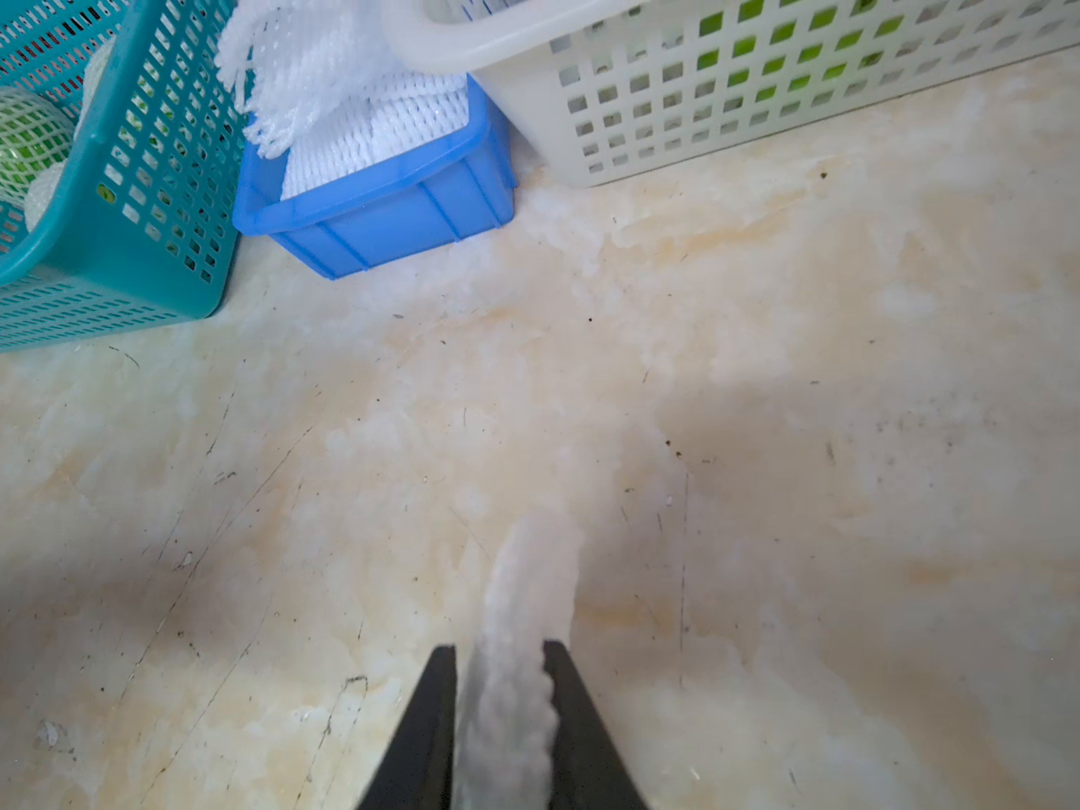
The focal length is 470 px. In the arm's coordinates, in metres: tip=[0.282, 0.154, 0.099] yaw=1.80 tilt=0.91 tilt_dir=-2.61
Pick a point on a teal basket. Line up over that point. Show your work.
Teal basket: pixel (140, 239)
Going straight down, the gripper lands at: (579, 652)
Gap right in the image ~ -0.205 m
Gap up in the image ~ 0.182 m
Image right, in the arm's axes = (cos(yaw), sin(yaw)) = (cos(1.80), sin(1.80)) = (-0.227, 0.974)
Image up, in the arm's axes = (-sin(yaw), cos(yaw)) = (-0.974, -0.227)
Move = gap right * image right + gap up * image up = -0.205 * (-0.227, 0.974) + 0.182 * (-0.974, -0.227) = (-0.131, -0.241) m
New position = tip + move = (0.282, 0.154) + (-0.131, -0.241) = (0.151, -0.087) m
Distance to move = sqrt((-0.131)**2 + (-0.241)**2) = 0.274 m
Lined up to begin with (within 0.02 m)? 0.274 >= 0.02, so no
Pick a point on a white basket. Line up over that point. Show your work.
White basket: pixel (629, 89)
Going straight down, the gripper lands at: (579, 652)
Gap right in the image ~ 0.043 m
Gap up in the image ~ 0.170 m
Image right, in the arm's axes = (cos(yaw), sin(yaw)) = (cos(1.80), sin(1.80)) = (-0.227, 0.974)
Image up, in the arm's axes = (-sin(yaw), cos(yaw)) = (-0.974, -0.227)
Move = gap right * image right + gap up * image up = 0.043 * (-0.227, 0.974) + 0.170 * (-0.974, -0.227) = (-0.175, 0.003) m
New position = tip + move = (0.282, 0.154) + (-0.175, 0.003) = (0.107, 0.157) m
Distance to move = sqrt((-0.175)**2 + 0.003**2) = 0.175 m
Lined up to begin with (within 0.02 m)? 0.175 >= 0.02, so no
